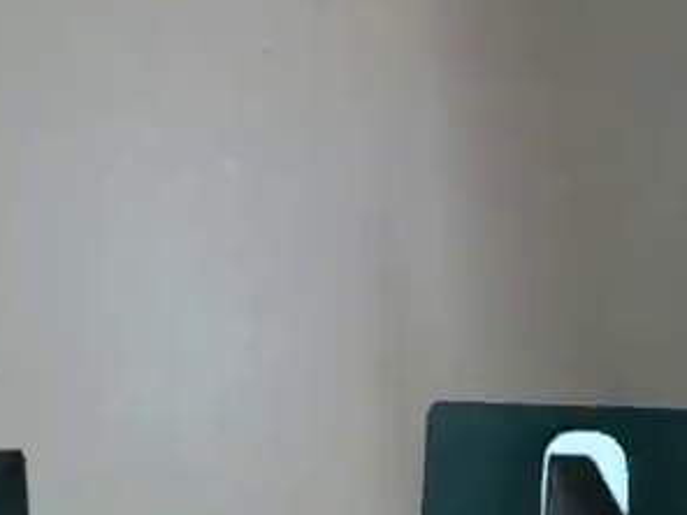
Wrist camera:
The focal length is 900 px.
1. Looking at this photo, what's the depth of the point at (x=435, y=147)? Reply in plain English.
It's about 58.6 cm away.
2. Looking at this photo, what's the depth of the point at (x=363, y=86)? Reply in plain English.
It's about 57.7 cm away.
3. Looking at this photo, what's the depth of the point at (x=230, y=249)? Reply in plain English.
It's about 60.5 cm away.
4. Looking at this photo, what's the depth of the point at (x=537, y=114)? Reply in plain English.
It's about 58.0 cm away.
